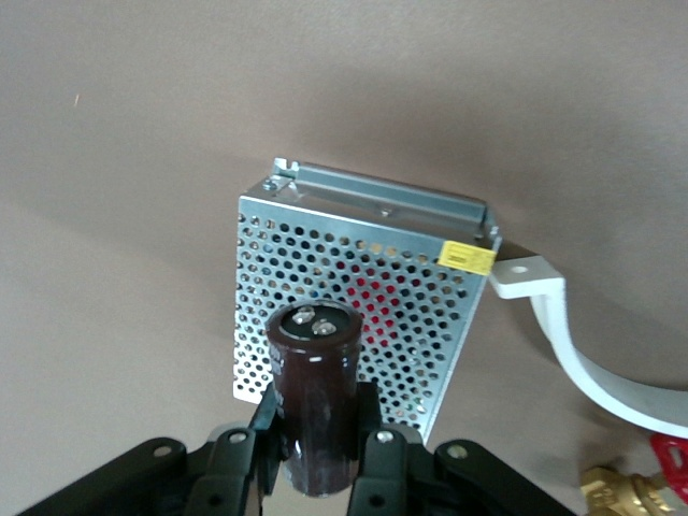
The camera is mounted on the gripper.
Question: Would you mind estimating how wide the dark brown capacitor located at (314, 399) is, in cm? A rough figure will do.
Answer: 3 cm

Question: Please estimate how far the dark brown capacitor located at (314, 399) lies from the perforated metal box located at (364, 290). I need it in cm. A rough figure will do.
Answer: 6 cm

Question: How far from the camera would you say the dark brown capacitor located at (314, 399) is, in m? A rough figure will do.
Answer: 0.12 m

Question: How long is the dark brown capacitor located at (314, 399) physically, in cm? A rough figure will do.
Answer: 6 cm

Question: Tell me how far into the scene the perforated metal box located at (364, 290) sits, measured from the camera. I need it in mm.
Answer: 167 mm

